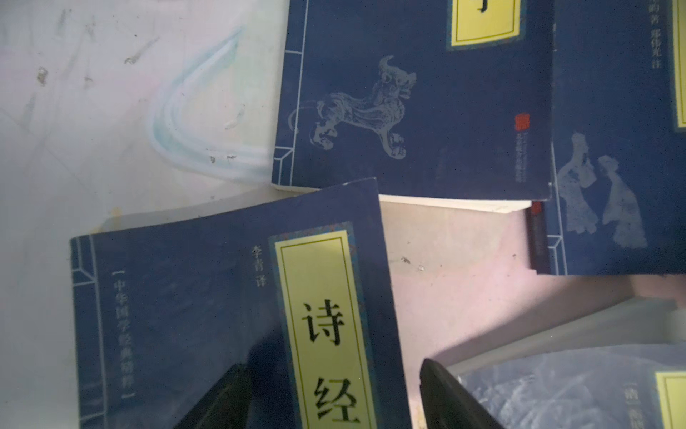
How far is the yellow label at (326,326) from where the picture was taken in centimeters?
8.6
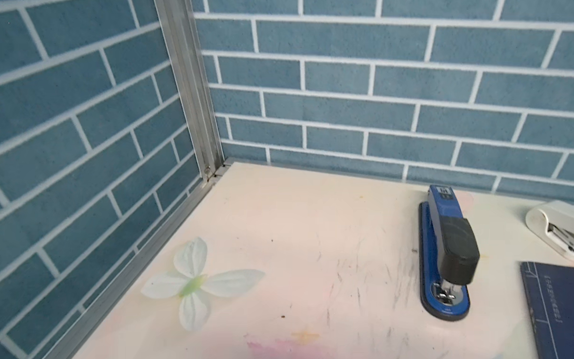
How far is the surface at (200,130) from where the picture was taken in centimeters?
50.9
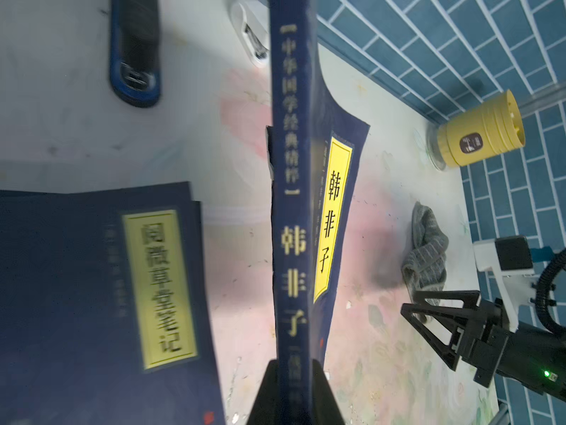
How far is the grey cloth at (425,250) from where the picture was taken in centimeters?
42.5
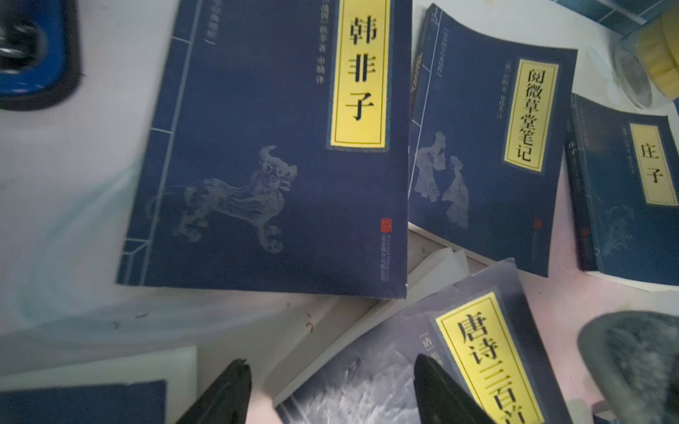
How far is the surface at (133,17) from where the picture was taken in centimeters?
12.2
